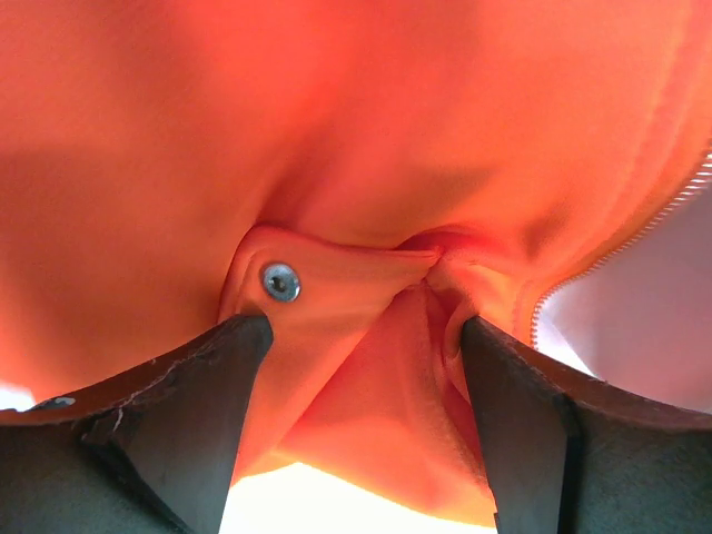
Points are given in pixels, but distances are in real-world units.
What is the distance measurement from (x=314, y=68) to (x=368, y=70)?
0.57 inches

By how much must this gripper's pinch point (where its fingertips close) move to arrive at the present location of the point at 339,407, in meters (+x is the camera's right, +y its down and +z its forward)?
(-0.006, 0.029, 0.001)

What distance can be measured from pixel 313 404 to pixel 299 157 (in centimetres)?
8.4

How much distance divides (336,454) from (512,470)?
0.07 metres

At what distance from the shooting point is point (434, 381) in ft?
0.46

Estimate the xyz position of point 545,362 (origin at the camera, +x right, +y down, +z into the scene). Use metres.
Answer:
(0.043, 0.021, 0.100)

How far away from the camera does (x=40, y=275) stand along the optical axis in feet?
0.41

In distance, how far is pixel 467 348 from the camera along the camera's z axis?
0.450 feet

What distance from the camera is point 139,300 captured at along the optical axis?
0.14 meters

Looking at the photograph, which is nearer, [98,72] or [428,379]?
[98,72]

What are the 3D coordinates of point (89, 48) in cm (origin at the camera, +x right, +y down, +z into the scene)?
(-6.4, -5.3, 10.3)

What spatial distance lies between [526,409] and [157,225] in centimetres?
10.7

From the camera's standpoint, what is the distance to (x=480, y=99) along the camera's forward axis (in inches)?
4.61

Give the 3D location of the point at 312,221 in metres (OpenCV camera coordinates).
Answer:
(-0.013, -0.015, 0.132)

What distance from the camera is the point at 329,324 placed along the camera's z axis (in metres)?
0.14

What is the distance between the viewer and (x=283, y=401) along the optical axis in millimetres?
145

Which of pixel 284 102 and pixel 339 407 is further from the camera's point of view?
pixel 339 407

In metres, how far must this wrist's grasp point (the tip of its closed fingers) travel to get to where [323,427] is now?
0.04

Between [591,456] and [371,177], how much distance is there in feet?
0.28

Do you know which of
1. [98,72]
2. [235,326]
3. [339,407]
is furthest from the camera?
[339,407]

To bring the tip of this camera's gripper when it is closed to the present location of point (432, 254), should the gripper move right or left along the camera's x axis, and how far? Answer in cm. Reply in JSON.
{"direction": "right", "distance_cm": 2.4}

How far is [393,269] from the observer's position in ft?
0.45

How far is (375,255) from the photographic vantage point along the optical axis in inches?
5.33

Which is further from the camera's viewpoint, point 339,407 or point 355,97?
point 339,407

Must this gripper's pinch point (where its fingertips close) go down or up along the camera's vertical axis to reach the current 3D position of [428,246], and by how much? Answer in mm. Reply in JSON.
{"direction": "up", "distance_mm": 26}

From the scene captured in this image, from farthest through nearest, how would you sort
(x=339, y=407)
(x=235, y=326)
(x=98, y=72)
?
(x=339, y=407) > (x=235, y=326) > (x=98, y=72)

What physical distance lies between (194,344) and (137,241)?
0.04 metres
